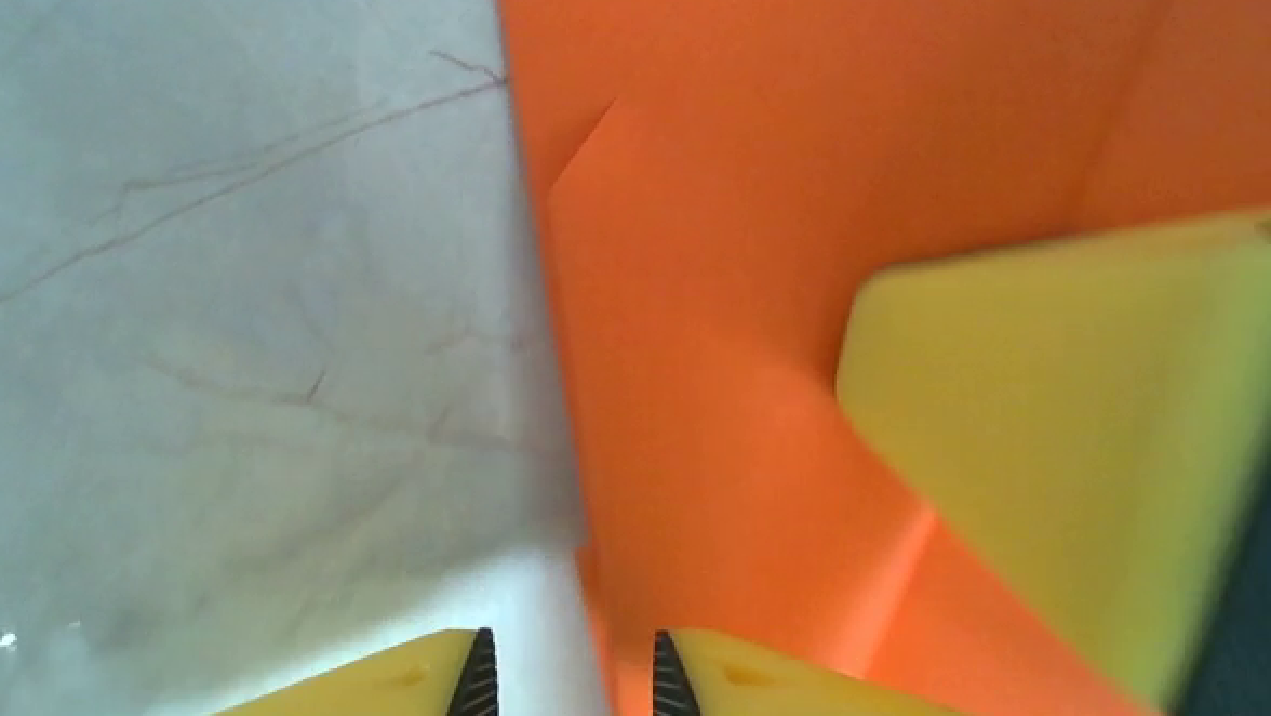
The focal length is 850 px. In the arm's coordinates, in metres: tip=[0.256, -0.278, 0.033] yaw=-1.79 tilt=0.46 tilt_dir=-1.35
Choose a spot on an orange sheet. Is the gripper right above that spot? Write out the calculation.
Orange sheet: pixel (818, 57)
Where the gripper would land: (516, 594)
Gap right in the image ≈ 0.037 m
Gap up in the image ≈ 0.065 m
Image right, in the arm's axes = (cos(yaw), sin(yaw)) = (cos(-1.79), sin(-1.79)) = (-0.217, -0.976)
Image up, in the arm's axes = (-sin(yaw), cos(yaw)) = (0.976, -0.217)
Move = gap right × image right + gap up × image up = 0.037 × (-0.217, -0.976) + 0.065 × (0.976, -0.217) = (0.055, -0.050) m
New position = tip + move = (0.256, -0.278) + (0.055, -0.050) = (0.311, -0.328) m
Length of the move = √(0.055² + (-0.050)²) = 0.074 m
Lined up (within 0.02 m)? 0.074 ≥ 0.02, so no
